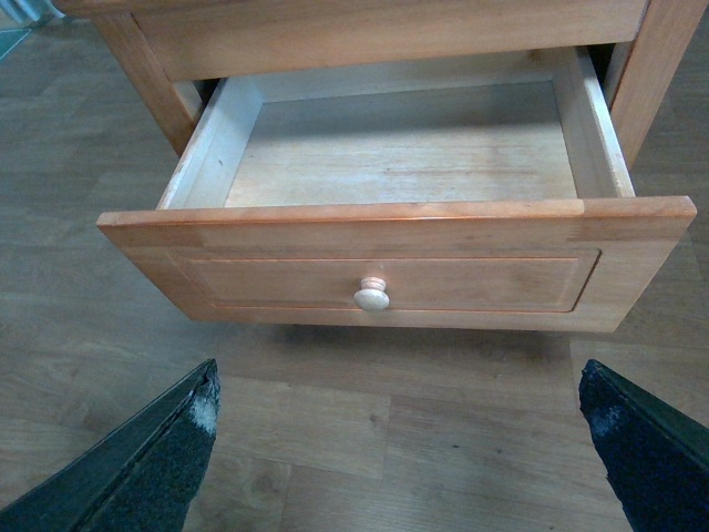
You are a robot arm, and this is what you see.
lateral correction for the drawer at [400, 267]: right
fingers to the drawer at [400, 267] forward along the gripper's axis: 18.1 centimeters
